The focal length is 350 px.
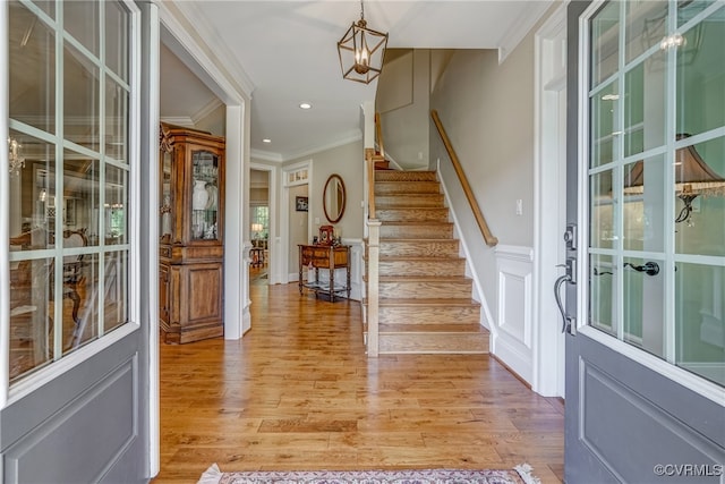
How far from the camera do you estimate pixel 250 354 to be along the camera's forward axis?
3033mm

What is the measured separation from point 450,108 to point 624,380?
155 inches

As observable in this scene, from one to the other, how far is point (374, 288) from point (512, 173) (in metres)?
1.43

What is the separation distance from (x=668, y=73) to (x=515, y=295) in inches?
73.9

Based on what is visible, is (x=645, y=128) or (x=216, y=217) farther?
(x=216, y=217)

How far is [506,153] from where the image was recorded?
2.79 m

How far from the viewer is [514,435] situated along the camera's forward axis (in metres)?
1.84

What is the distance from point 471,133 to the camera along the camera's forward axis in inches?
142

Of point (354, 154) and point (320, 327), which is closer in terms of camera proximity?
point (320, 327)

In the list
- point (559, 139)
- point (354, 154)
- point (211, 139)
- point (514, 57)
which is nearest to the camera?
point (559, 139)

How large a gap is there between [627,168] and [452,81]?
142 inches

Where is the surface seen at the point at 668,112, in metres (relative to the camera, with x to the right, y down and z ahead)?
(0.90, -0.38, 1.03)

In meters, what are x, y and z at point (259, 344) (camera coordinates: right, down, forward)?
(-0.97, 0.96, 3.30)

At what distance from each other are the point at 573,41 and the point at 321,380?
2.40m

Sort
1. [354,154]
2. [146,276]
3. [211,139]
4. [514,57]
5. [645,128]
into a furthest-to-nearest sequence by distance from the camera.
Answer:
1. [354,154]
2. [211,139]
3. [514,57]
4. [146,276]
5. [645,128]

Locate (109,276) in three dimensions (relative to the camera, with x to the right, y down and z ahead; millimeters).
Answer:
(-953, 128, 1316)

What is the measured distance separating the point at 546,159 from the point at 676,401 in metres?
1.68

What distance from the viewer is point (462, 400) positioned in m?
2.20

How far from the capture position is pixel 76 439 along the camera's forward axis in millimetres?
1053

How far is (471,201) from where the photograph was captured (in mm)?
3338

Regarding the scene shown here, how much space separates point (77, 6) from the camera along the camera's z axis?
113 centimetres

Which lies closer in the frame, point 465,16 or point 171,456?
point 171,456

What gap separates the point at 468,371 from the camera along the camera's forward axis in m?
2.68
